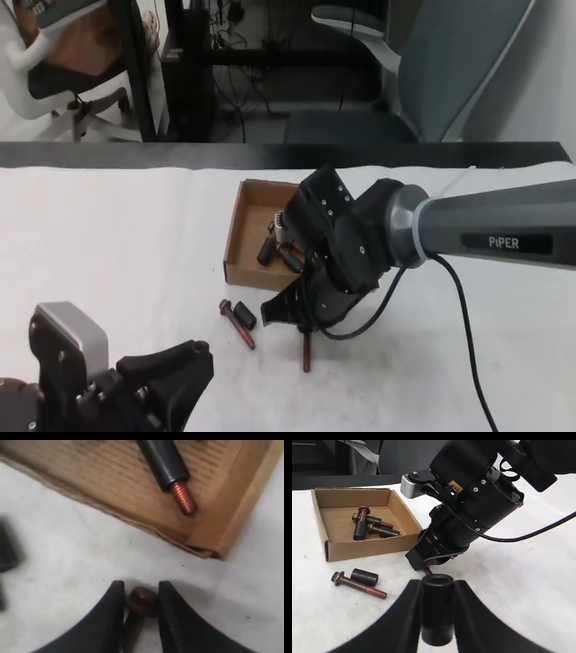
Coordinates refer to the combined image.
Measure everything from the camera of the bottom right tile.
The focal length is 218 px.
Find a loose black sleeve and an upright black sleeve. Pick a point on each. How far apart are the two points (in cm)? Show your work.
Loose black sleeve: at (364, 576), depth ≈ 30.1 cm
Upright black sleeve: at (436, 617), depth ≈ 10.2 cm
Difference in the image plane ≈ 9.8 cm
Depth difference = 30.1 - 10.2 = 19.9 cm
Total distance = √(difference in the image plane² + depth difference²) = √(9.8² + 19.9²) = 22.2 cm
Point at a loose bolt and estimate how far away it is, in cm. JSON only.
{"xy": [358, 585], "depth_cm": 29.2}
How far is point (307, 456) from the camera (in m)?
2.17
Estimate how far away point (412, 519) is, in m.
0.40
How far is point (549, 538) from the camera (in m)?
0.56
